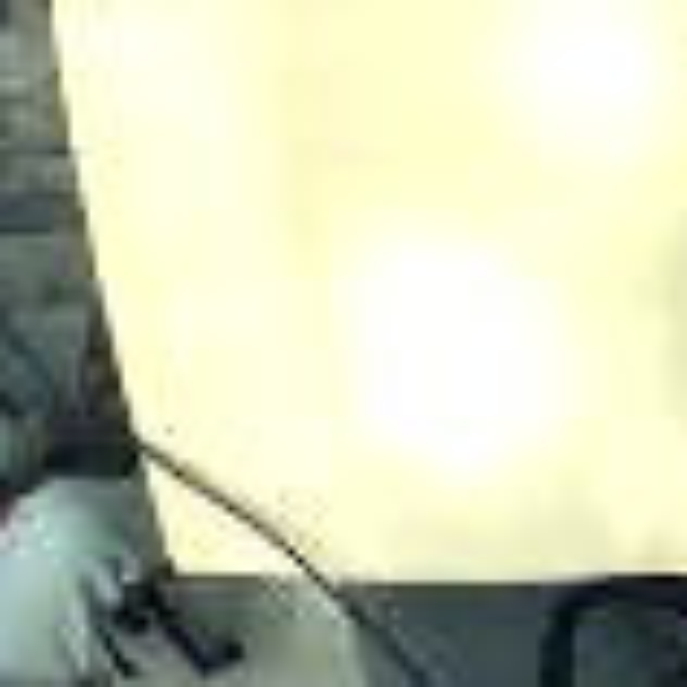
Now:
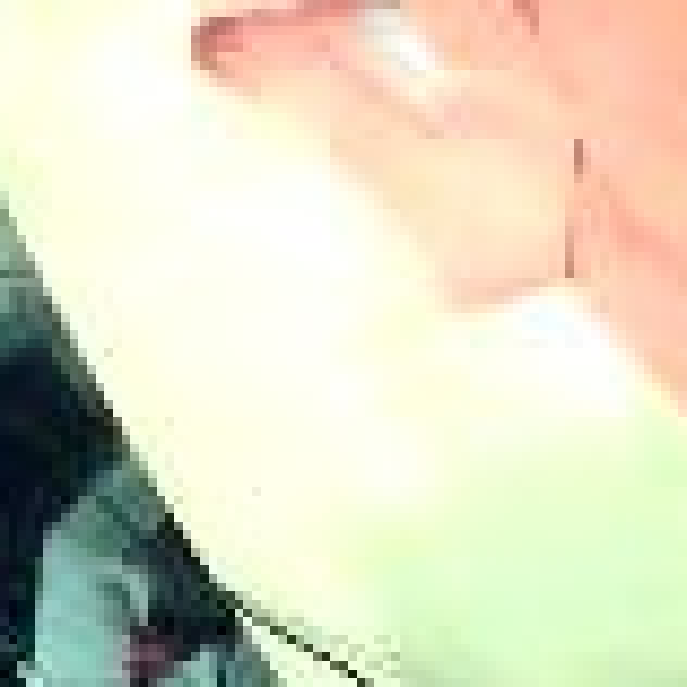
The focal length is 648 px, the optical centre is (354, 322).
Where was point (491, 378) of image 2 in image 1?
[492, 196]
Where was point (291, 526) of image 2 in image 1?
[249, 342]
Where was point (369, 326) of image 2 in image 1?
[397, 142]
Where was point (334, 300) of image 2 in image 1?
[372, 116]
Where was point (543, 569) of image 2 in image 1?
[492, 388]
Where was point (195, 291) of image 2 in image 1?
[235, 99]
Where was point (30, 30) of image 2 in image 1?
out of view
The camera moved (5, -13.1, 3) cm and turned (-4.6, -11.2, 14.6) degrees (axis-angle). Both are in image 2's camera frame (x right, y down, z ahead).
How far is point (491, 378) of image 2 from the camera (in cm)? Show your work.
Same point in image 1: (492, 196)
Lens distortion: small
Corrected for the turn = (492, 196) rotated by (4.6, 11.2, -14.6) degrees = (588, 82)
Disparity in y = 82 − 378 = -296 px
Pixels from centre = 82 − 322 = -240 px
Depth = (focal length × move down − pixels from centre × move ahead) ÷ disparity = (648 × (-13.1) − (-240) × 3) ÷ (-296) = (-8488.8 − (-720)) ÷ (-296) = -7768.8 ÷ (-296) = 26.2 cm
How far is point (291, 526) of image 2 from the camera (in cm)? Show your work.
Same point in image 1: (249, 342)
Lens distortion: small
Corrected for the turn = (249, 342) rotated by (4.6, 11.2, -14.6) degrees = (377, 300)
Disparity in y = 300 − 526 = -226 px
Pixels from centre = 300 − 322 = -22 px
Depth = (focal length × move down − pixels from centre × move ahead) ÷ disparity = (648 × (-13.1) − (-22) × 3) ÷ (-226) = (-8488.8 − (-66)) ÷ (-226) = -8422.8 ÷ (-226) = 37.3 cm
